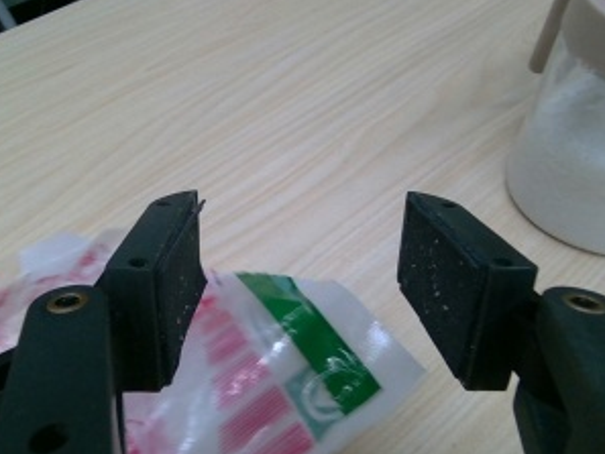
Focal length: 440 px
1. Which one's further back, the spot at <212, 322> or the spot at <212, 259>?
The spot at <212, 259>
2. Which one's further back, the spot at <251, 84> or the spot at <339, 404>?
The spot at <251, 84>
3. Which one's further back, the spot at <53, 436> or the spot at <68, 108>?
The spot at <68, 108>
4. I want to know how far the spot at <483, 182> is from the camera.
8.8in
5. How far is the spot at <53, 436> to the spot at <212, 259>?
6.3in
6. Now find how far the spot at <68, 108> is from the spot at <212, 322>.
8.9in
